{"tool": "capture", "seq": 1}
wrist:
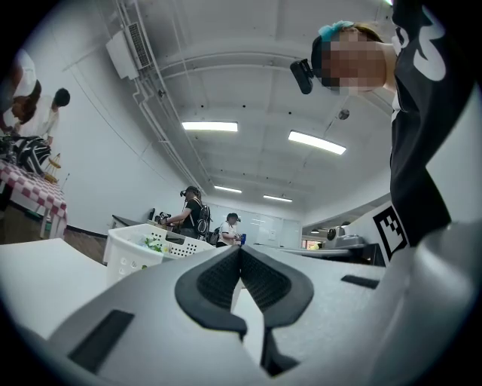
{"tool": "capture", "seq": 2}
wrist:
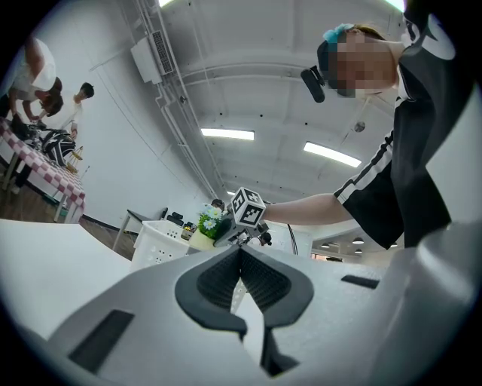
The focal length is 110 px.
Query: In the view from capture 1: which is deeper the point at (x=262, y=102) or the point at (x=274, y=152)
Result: point at (x=274, y=152)
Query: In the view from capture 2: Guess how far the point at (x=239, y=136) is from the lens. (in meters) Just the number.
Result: 2.12
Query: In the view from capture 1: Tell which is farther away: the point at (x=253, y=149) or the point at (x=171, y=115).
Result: point at (x=253, y=149)
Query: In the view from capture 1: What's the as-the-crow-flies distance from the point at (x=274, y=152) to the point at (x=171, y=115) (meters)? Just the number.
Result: 3.16
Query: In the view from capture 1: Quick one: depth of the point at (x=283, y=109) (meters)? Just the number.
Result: 2.09
